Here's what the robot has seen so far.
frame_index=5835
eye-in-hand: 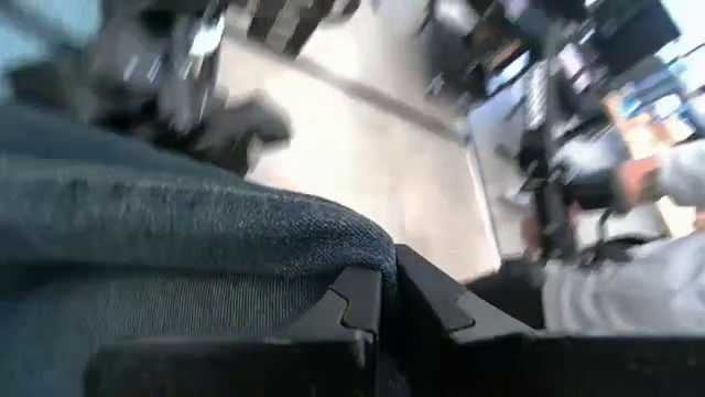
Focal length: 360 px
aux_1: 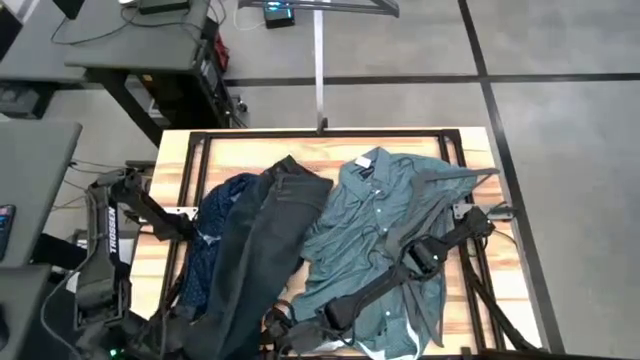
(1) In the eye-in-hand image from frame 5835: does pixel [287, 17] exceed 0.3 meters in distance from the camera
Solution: yep
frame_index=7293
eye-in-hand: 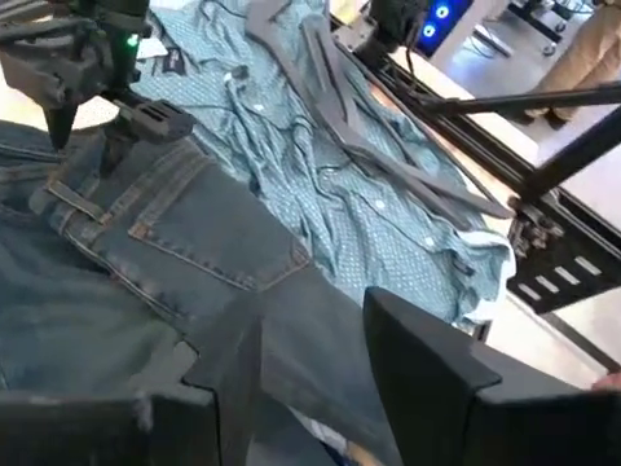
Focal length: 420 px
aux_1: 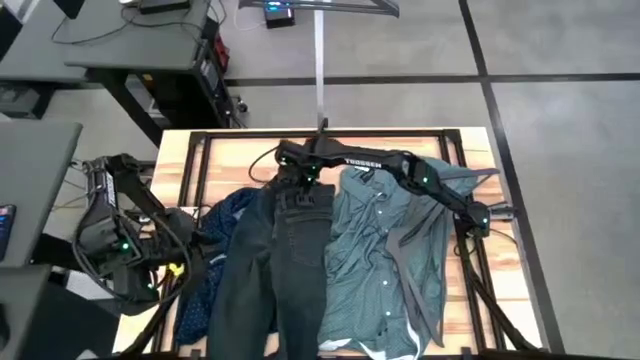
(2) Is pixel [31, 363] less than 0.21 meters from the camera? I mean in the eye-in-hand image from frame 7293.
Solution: nope
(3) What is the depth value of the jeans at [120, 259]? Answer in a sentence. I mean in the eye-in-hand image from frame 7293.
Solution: The photo places the jeans at [120, 259] at a depth of 0.38 meters.
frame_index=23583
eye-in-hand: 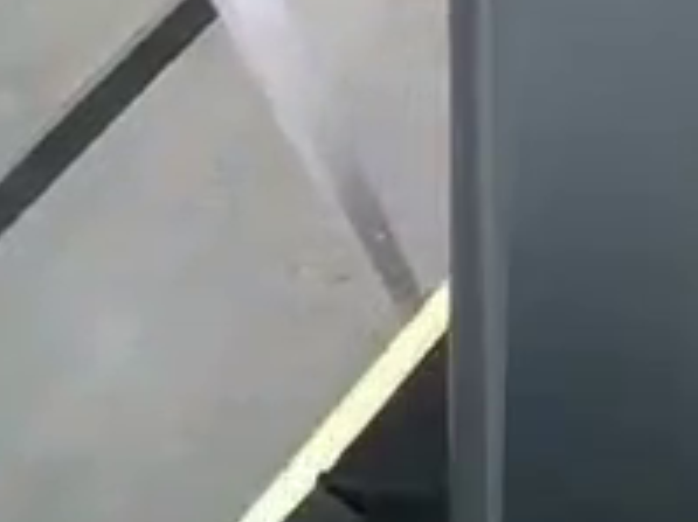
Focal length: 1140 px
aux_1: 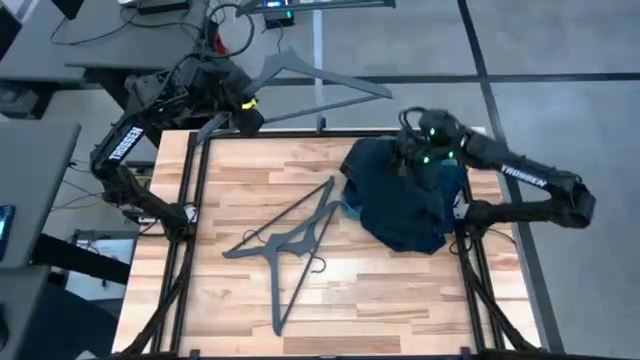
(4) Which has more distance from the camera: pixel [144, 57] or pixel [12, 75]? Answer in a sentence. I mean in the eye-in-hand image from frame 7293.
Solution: From the camera's viewpoint, the farther of pixel [12, 75] and pixel [144, 57] is pixel [144, 57].
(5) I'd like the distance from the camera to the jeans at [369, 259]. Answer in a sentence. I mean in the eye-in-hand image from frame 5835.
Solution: From the lens, the jeans at [369, 259] are about 0.09 meters away.
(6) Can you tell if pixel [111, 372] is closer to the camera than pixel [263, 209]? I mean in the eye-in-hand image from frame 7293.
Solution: yep
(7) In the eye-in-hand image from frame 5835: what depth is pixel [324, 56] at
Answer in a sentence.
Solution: The depth at pixel [324, 56] is 2.08 meters.
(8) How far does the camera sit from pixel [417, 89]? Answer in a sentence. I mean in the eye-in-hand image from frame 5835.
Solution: From where the picture was taken, pixel [417, 89] is about 2.58 meters away.
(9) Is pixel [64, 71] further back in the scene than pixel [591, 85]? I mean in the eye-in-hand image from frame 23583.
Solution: yep
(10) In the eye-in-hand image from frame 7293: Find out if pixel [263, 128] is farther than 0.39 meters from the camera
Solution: yep
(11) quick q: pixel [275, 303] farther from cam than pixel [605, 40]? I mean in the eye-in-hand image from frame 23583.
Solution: yep
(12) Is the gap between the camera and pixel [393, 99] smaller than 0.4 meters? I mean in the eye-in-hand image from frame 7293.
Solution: nope
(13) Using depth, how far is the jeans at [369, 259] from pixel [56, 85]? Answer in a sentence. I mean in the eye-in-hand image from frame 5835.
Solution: The distance from the jeans at [369, 259] to pixel [56, 85] is 0.20 meters.
